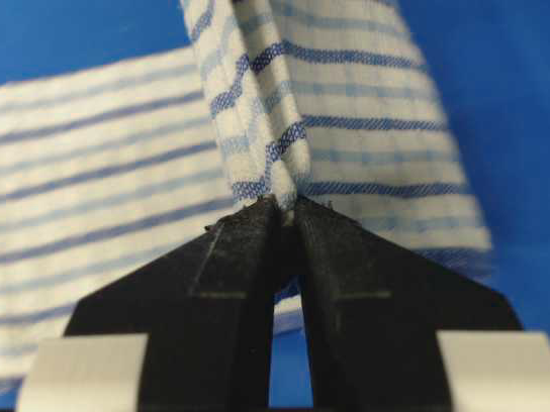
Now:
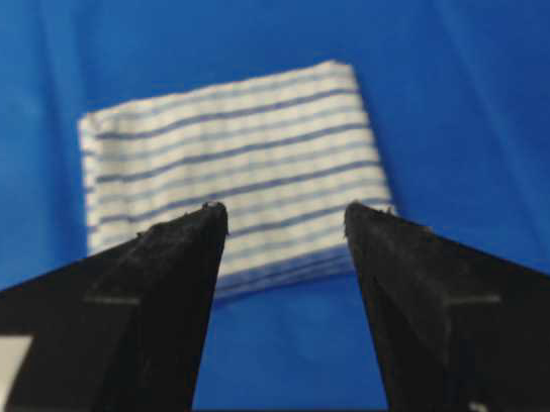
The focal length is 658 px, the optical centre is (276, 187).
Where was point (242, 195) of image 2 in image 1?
[163, 227]
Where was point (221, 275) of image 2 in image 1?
hidden
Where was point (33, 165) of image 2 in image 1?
out of view
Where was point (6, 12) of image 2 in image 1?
out of view
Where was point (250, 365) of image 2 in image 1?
out of view
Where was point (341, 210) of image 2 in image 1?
hidden
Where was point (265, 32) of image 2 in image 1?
out of view
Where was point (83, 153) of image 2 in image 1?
out of view
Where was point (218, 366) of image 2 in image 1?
out of view
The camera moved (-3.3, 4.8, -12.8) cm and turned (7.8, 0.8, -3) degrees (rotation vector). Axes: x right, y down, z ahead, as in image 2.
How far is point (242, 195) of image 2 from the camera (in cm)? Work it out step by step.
In image 1: (163, 227)
Lens distortion: small
Without the rotation = (163, 227) rotated by (-7.8, -0.8, 3) degrees = (147, 312)
Shift in y = 312 - 195 = 117 px
Pixels from centre = 312 - 187 = 125 px
Depth = (focal length * move down - pixels from centre * move ahead) / shift = (658 * 4.8 - 125 * (-12.8)) / 117 = (3158.4 - (-1600)) / 117 = 4758.4 / 117 = 40.7 cm
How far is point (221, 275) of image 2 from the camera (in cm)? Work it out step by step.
In image 1: hidden, so can't triangulate
Estimated depth: about 38.3 cm
